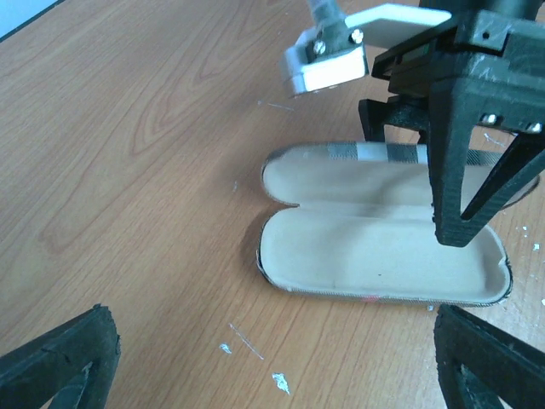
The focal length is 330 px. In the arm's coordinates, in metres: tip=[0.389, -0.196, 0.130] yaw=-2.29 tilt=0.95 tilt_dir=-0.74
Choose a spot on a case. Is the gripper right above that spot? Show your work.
Case: at (375, 254)
Going straight down, the gripper lands at: (267, 363)
Gap right in the image ≈ 0.074 m
Gap up in the image ≈ 0.070 m
Image right, in the arm's axes = (cos(yaw), sin(yaw)) = (cos(-2.29), sin(-2.29)) = (-0.659, -0.752)
Image up, in the arm's axes = (-sin(yaw), cos(yaw)) = (0.752, -0.659)
Move = gap right * image right + gap up * image up = 0.074 * (-0.659, -0.752) + 0.070 * (0.752, -0.659) = (0.004, -0.102) m
Goal = tip + move = (0.389, -0.196) + (0.004, -0.102) = (0.393, -0.298) m
Distance to move = sqrt(0.004^2 + (-0.102)^2) = 0.102 m
Lined up (within 0.02 m)? 0.102 >= 0.02, so no
